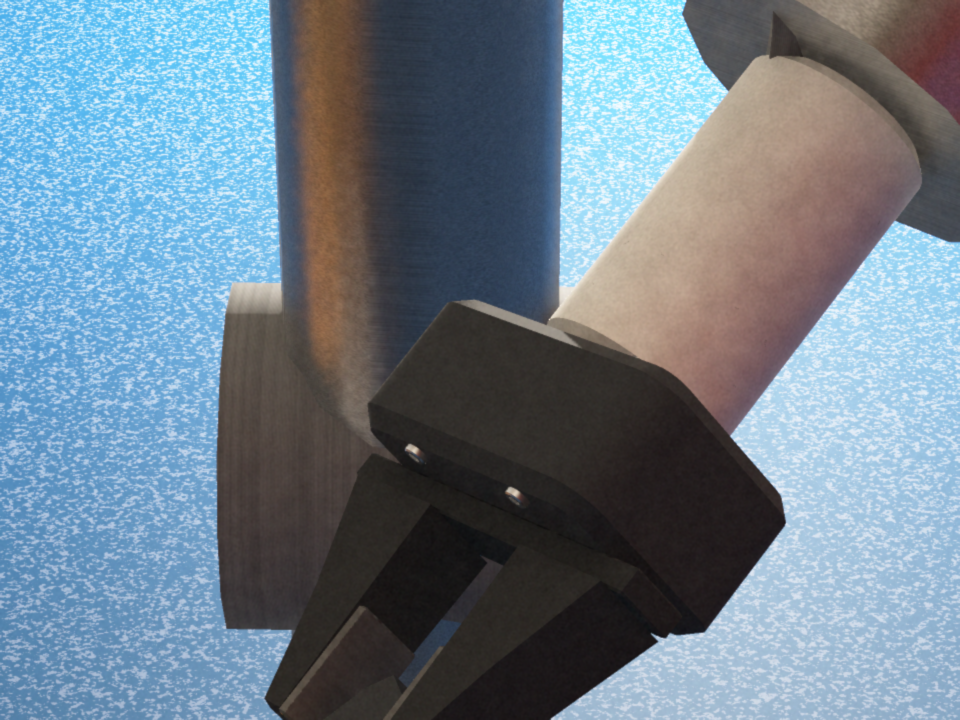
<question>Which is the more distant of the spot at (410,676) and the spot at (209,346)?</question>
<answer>the spot at (209,346)</answer>
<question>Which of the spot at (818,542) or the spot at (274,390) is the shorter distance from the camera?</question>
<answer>the spot at (274,390)</answer>
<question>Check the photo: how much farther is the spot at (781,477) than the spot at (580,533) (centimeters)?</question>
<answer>approx. 80.9 cm</answer>
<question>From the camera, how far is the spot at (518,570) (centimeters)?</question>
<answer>approx. 68.6 cm</answer>
